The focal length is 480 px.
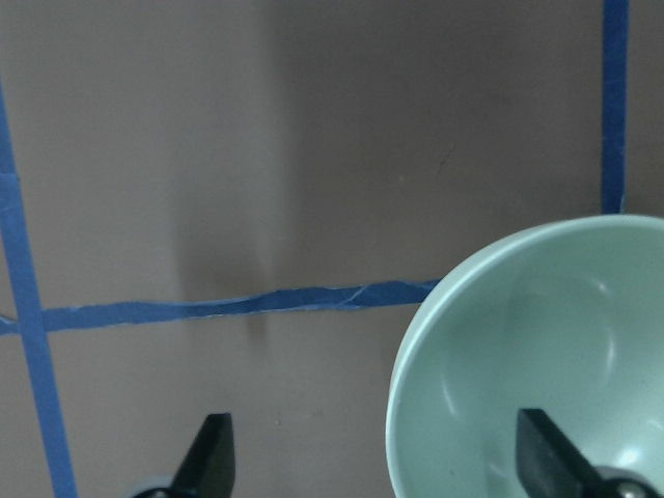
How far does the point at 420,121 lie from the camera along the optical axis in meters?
0.186

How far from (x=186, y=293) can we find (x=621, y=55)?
194 mm

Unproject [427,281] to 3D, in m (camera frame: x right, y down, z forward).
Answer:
(0.038, 0.013, 0.197)

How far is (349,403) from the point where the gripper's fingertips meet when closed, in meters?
0.045

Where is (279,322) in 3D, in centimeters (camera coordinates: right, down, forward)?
(-2.3, 2.9, 19.7)

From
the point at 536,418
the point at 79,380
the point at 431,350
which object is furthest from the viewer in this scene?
the point at 79,380

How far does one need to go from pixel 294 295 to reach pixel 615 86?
0.151 meters

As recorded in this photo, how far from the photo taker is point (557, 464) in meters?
0.119

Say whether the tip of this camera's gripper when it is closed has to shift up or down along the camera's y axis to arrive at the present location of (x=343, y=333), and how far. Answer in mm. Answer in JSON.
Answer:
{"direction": "up", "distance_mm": 23}

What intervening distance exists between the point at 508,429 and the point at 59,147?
0.686 feet

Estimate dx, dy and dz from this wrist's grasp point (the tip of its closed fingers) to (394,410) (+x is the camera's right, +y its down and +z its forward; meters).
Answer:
(0.006, -0.009, -0.015)

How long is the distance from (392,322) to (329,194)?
2.31 inches

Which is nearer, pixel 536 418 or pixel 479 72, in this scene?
pixel 536 418

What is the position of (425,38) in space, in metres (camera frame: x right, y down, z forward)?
(0.034, -0.080, 0.180)

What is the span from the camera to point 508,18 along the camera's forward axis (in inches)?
7.11

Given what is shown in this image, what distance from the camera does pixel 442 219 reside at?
19.3 centimetres

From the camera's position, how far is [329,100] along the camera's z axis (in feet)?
0.599

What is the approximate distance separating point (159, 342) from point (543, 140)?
174 mm

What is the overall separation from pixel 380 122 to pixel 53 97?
12.2cm

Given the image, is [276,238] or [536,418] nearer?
[536,418]

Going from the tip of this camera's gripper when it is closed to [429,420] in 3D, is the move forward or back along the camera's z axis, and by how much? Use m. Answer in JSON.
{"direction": "forward", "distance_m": 0.019}

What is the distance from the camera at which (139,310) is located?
194mm

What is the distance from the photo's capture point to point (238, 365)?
200mm

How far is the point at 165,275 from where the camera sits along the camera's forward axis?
19.2cm

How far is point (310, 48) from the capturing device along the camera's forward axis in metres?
0.179

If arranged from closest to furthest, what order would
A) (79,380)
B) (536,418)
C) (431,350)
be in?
(536,418) < (431,350) < (79,380)
